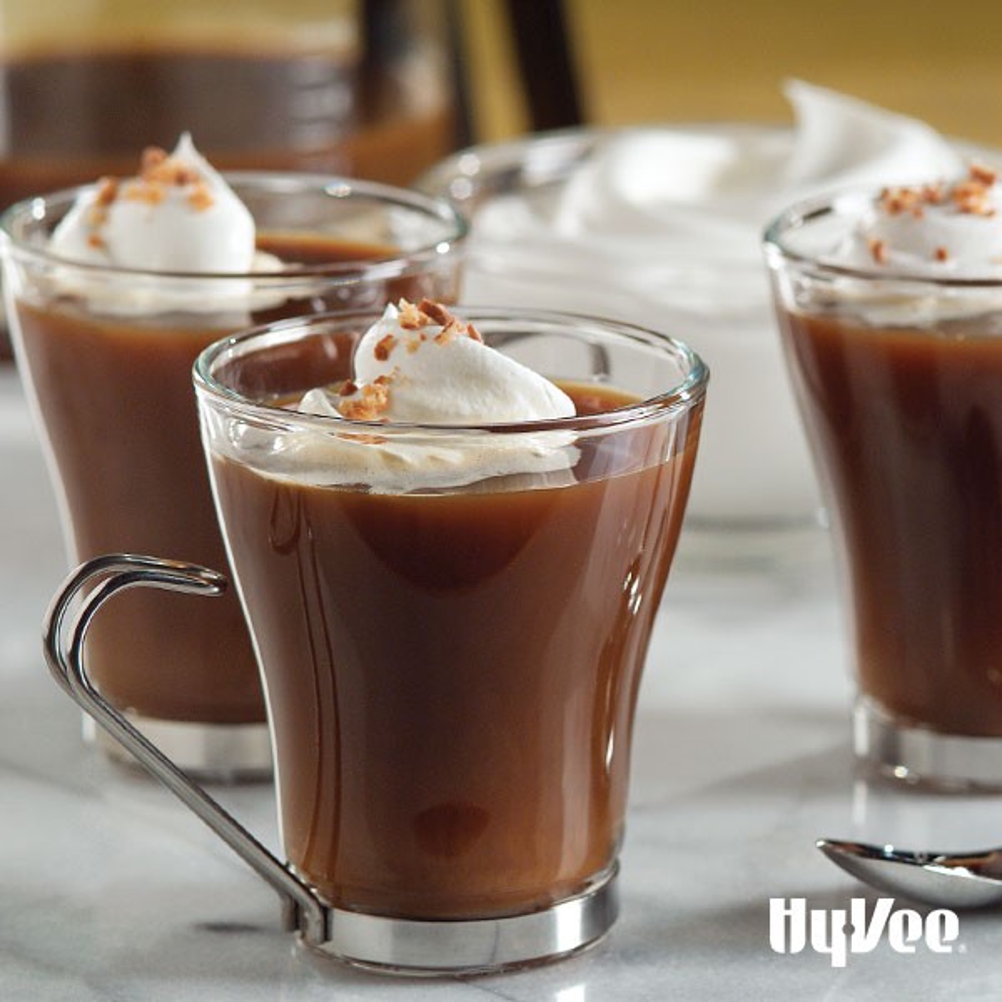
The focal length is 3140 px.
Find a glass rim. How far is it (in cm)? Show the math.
Pixel: (468, 314)
Endpoints: (192, 374), (708, 374)
Apparent size = 708 - 192 = 516 px
True size ≈ 8.5 cm
Depth = focal length × true size / apparent size = 3140 × 8.5 / 516 = 51.7 cm
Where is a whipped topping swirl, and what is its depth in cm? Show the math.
Pixel: (438, 396)
Endpoints: (244, 443), (571, 409)
Apparent size = √((571 - 244)² + (443 - 409)²) = 329 px
True size ≈ 5.3 cm
Depth = focal length × true size / apparent size = 3140 × 5.3 / 329 = 50.6 cm
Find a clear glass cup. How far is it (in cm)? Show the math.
Pixel: (438, 632)
Endpoints: (413, 967), (463, 311)
Apparent size = √((463 - 413)² + (967 - 311)²) = 658 px
True size ≈ 10.6 cm
Depth = focal length × true size / apparent size = 3140 × 10.6 / 658 = 50.6 cm
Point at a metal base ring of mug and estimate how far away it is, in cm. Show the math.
Pixel: (473, 936)
Endpoints: (316, 949), (613, 919)
Apparent size = √((613 - 316)² + (949 - 919)²) = 299 px
True size ≈ 4.9 cm
Depth = focal length × true size / apparent size = 3140 × 4.9 / 299 = 51.5 cm
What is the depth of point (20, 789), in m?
0.593
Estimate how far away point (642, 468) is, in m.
0.500
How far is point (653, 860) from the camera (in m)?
0.562
